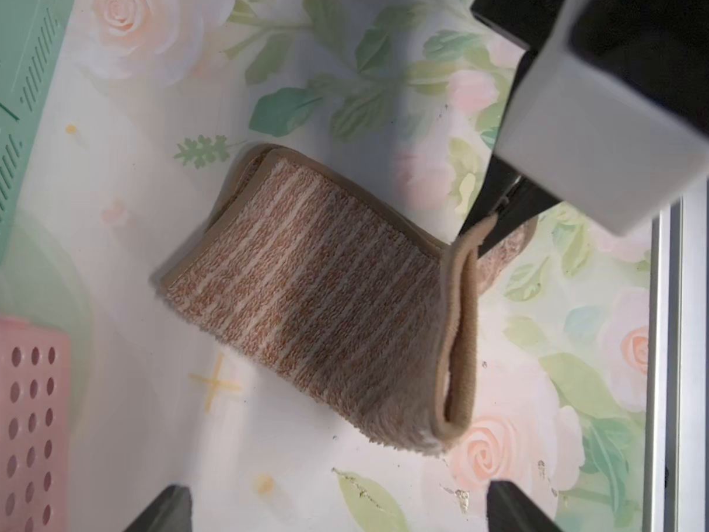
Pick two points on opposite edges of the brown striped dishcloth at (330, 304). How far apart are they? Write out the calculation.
Physical size ≈ 12.4 cm
Edges: (302, 390), (367, 193)
Size in pixels = √((367 − 302)² + (390 − 193)²) = 207 px
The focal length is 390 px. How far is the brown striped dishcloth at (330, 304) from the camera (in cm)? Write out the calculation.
Depth = focal length × physical size ÷ size in pixels = 390 × 12.4 ÷ 207 = 23.4 cm
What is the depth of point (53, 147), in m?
0.243
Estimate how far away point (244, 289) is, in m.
0.244
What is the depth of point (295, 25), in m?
0.275
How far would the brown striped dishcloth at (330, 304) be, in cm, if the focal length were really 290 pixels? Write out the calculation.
Depth = focal length × physical size ÷ size in pixels = 290 × 12.4 ÷ 207 = 17.4 cm
